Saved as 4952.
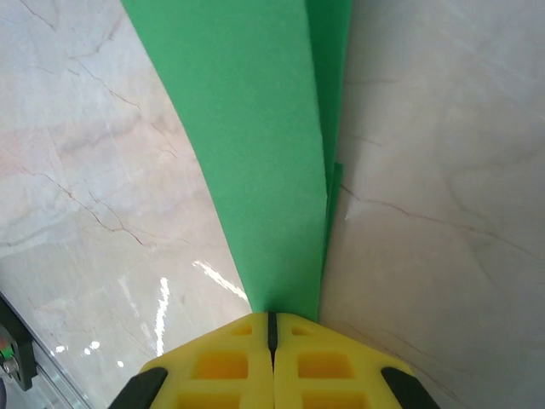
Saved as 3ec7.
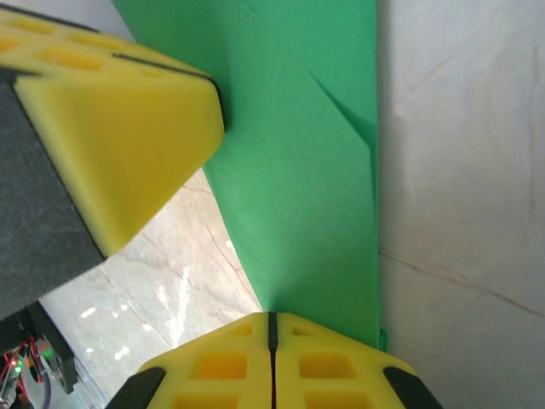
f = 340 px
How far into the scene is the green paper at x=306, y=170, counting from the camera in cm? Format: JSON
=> {"result_cm": 7.0}
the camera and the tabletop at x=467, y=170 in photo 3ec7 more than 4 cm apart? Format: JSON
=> {"result": true}
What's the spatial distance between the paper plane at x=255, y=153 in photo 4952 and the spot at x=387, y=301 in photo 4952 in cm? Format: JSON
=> {"result_cm": 4.4}
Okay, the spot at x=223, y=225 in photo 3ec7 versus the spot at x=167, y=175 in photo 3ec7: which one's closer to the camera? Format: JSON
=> {"result": "spot at x=167, y=175 in photo 3ec7"}
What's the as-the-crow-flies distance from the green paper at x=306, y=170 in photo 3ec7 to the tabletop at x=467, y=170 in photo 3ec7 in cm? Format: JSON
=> {"result_cm": 2.9}
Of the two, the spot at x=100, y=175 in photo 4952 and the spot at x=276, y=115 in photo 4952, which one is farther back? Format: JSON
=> {"result": "spot at x=100, y=175 in photo 4952"}
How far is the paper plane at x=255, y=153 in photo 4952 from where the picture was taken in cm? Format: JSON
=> {"result_cm": 7.4}
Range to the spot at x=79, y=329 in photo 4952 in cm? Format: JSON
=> {"result_cm": 19.2}
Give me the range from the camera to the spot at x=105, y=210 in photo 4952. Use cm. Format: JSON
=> {"result_cm": 13.5}
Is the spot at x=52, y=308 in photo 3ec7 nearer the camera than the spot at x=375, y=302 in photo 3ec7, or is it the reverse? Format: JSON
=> {"result": "spot at x=375, y=302 in photo 3ec7"}
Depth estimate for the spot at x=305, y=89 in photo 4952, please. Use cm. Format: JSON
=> {"result_cm": 6.4}
